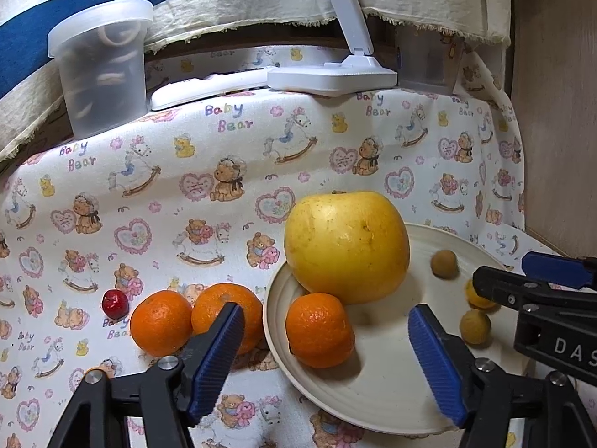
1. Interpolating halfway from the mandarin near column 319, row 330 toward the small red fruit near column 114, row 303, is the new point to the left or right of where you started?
left
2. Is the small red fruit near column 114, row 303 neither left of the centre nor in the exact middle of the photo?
no
